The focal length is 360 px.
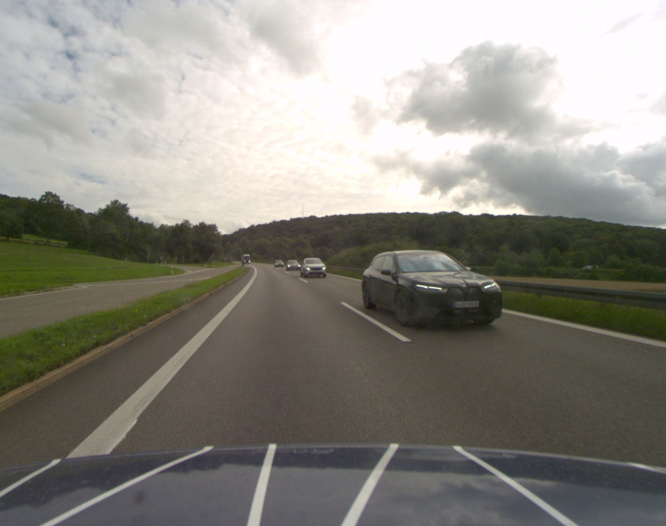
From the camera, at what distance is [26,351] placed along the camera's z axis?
493cm

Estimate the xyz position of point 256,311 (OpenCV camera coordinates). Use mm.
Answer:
(-2575, 1595, 11482)

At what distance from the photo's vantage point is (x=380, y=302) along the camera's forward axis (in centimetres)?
1039

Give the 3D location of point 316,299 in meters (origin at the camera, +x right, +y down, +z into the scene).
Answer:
(-0.75, 1.47, 14.63)

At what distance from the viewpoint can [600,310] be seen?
8380mm

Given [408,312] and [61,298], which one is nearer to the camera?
[408,312]

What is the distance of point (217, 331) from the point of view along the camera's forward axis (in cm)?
837

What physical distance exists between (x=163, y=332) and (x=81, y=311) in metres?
5.21

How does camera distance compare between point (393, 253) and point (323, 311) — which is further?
point (393, 253)

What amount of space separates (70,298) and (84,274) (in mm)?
18512

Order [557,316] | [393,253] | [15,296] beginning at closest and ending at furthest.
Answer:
[557,316] → [15,296] → [393,253]

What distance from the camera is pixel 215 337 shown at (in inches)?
300

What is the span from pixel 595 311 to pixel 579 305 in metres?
0.54

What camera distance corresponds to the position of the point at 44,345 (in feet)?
17.4

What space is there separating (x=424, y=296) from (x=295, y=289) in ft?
33.9

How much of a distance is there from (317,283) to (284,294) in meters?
6.85

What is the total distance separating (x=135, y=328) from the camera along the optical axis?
7.46m

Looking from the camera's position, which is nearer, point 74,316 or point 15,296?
point 74,316

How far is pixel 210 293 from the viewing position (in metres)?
16.1

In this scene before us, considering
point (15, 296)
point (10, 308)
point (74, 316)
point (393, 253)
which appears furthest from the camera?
point (393, 253)

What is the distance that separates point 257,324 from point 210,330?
126cm

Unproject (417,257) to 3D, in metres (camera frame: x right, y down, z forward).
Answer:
(6.08, -0.41, 28.92)

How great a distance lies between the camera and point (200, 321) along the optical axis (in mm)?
9672
